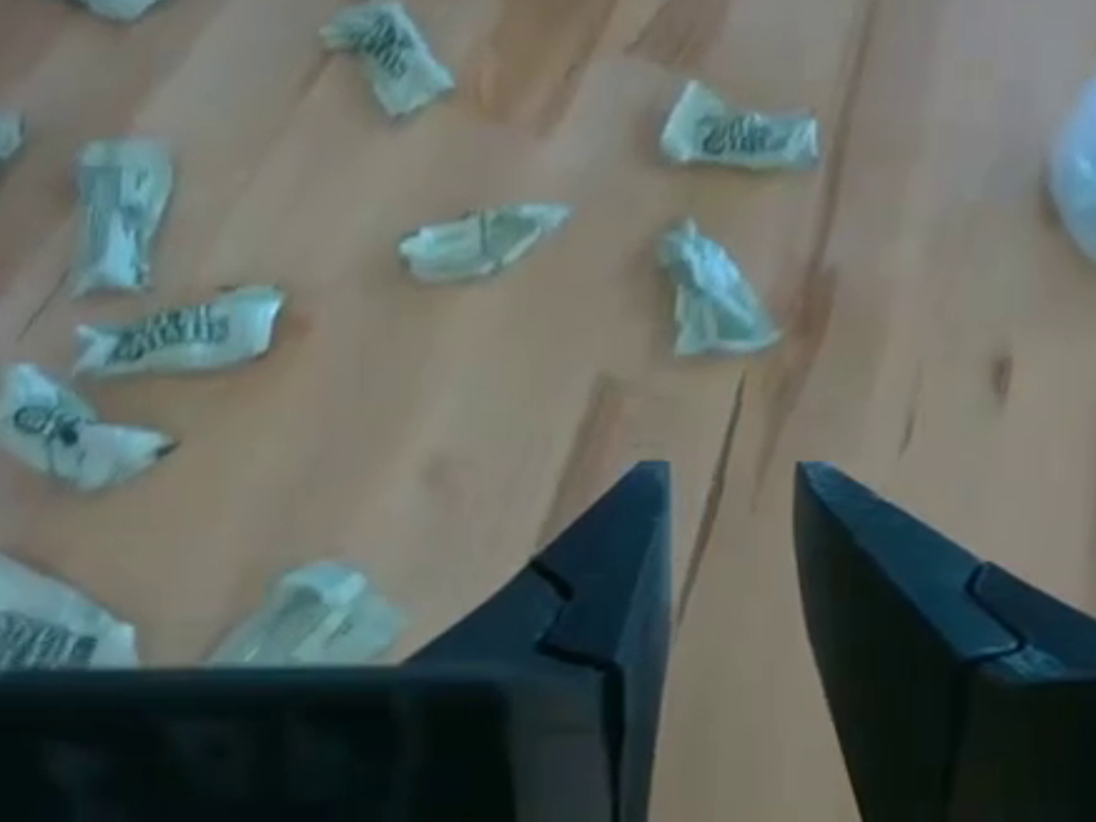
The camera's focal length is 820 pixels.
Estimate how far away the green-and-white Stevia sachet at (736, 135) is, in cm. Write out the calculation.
Physical size ≈ 5.7 cm
Edges: (669, 116), (819, 160)
Apparent size = √((819 − 669)² + (160 − 116)²) = 156 px
Depth = focal length × physical size / apparent size = 820 × 5.7 / 156 = 30.0 cm
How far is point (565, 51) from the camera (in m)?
0.308
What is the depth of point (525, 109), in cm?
29.5
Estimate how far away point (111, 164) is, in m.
0.258
